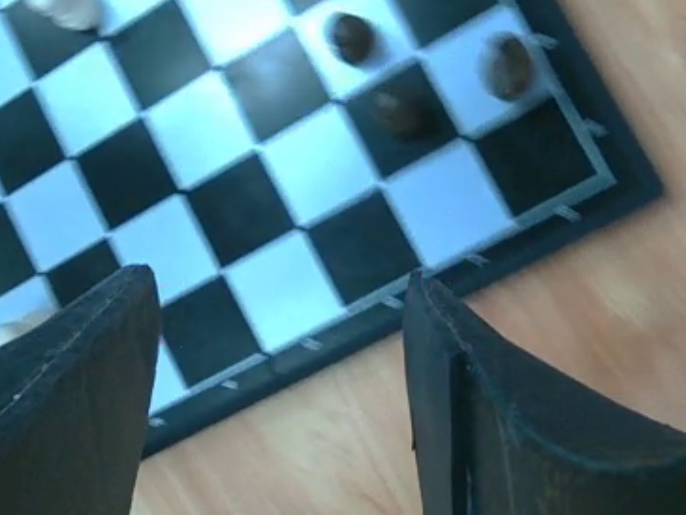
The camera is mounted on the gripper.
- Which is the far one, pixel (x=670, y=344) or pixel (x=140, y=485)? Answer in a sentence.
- Pixel (x=140, y=485), it's more distant.
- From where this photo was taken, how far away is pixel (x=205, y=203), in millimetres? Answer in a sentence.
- It's 282 millimetres away.
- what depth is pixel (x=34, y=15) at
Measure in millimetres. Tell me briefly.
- Approximately 288 millimetres.
